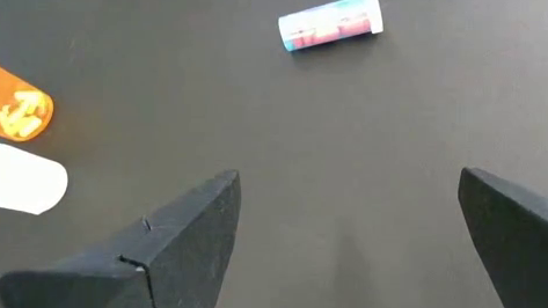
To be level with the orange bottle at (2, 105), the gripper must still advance 13 cm.
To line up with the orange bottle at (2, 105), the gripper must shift left.
